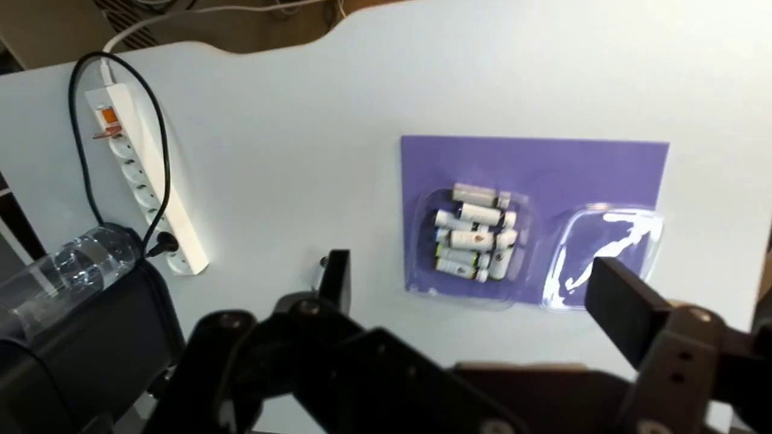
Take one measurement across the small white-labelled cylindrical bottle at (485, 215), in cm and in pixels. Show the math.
True span ≈ 7.9 cm
Endpoints: (457, 210), (515, 221)
Span in the image = sqrt((515 - 457)^2 + (221 - 210)^2) = 59 px
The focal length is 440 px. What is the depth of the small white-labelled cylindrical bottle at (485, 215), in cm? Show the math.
Distance = focal length * true span / span in the image = 440 * 7.9 / 59 = 58.9 cm
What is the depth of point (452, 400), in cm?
7.5
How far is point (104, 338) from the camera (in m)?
0.755
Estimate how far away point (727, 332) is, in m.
0.114
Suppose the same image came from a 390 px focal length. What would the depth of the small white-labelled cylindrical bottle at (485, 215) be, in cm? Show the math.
Distance = focal length * true span / span in the image = 390 * 7.9 / 59 = 52.2 cm
